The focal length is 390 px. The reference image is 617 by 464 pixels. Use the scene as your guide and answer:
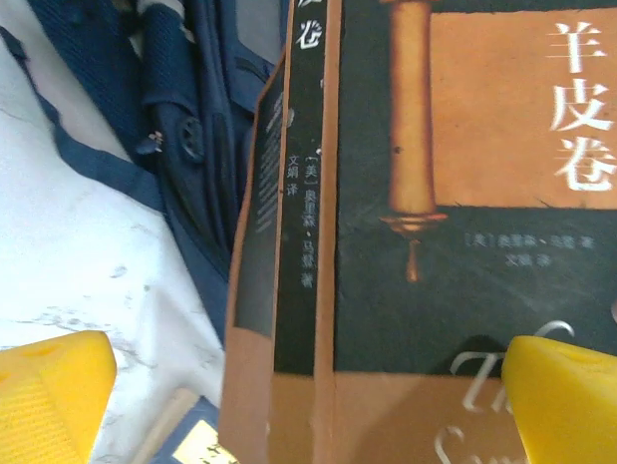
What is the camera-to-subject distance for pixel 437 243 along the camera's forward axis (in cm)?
10.6

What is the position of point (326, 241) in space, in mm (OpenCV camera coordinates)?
(5, 3, 109)

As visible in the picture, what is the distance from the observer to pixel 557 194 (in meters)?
0.105

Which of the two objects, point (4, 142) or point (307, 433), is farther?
point (4, 142)

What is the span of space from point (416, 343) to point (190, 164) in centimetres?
23.4

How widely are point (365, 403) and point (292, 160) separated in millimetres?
71

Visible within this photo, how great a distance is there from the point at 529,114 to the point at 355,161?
52 mm

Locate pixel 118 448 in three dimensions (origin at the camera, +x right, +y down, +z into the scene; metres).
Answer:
(-0.131, 0.148, 0.263)

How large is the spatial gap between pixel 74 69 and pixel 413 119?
247mm

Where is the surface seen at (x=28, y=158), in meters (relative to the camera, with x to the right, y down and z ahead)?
(-0.174, -0.046, 0.239)

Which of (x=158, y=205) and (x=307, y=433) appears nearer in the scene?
(x=307, y=433)

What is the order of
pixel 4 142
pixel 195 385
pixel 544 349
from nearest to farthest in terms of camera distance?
1. pixel 544 349
2. pixel 4 142
3. pixel 195 385

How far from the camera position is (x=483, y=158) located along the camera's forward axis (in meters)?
0.110

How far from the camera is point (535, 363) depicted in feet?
0.272

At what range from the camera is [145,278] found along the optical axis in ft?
0.974

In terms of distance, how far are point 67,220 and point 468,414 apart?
10.20 inches

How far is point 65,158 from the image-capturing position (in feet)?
0.835

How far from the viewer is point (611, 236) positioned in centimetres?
10.1

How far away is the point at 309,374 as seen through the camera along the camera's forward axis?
0.104 metres

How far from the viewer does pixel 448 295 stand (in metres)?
0.103

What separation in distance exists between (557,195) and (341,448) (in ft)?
0.290

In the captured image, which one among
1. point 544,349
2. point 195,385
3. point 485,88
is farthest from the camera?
point 195,385
